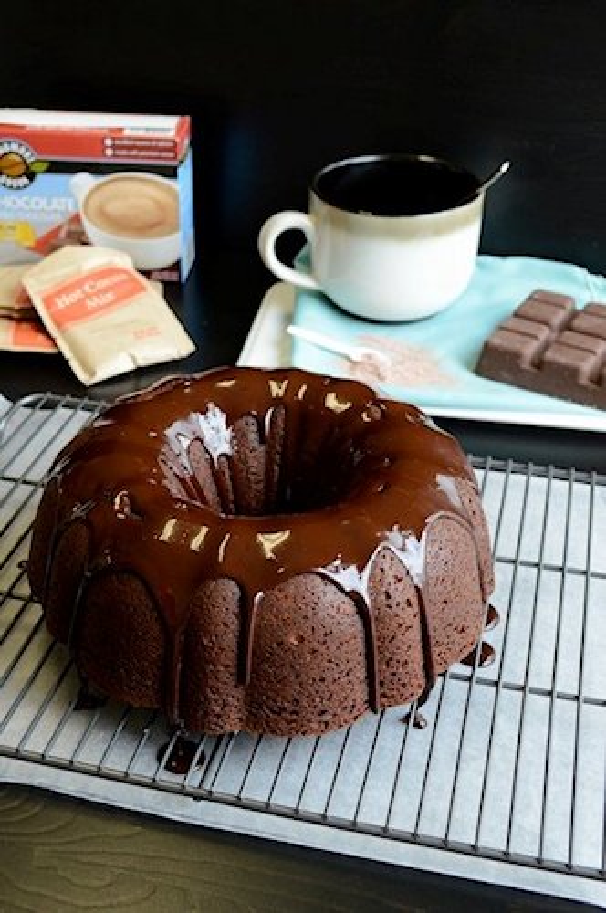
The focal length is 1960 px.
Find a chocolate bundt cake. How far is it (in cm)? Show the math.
Pixel: (261, 552)
Opposite edges: (31, 545), (488, 559)
Span in pixels = sqrt((488 - 31)**2 + (559 - 545)**2) = 457 px
Physical span ~ 23.0 cm
Distance from the camera = focal length * physical span / span in pixels = 1960 * 23.0 / 457 = 98.6 cm
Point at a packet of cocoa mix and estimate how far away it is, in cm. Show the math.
Pixel: (103, 313)
Opposite edges: (35, 265), (176, 358)
Span in pixels = sqrt((176 - 35)**2 + (358 - 265)**2) = 169 px
Physical span ~ 10.9 cm
Distance from the camera = focal length * physical span / span in pixels = 1960 * 10.9 / 169 = 126.4 cm
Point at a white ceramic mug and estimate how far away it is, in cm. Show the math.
Pixel: (386, 234)
Opposite edges: (260, 252), (480, 223)
Span in pixels = sqrt((480 - 260)**2 + (252 - 223)**2) = 222 px
Physical span ~ 14.3 cm
Distance from the camera = focal length * physical span / span in pixels = 1960 * 14.3 / 222 = 126.3 cm
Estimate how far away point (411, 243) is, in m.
1.24
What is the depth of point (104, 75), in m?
1.35
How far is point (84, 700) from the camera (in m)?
1.01
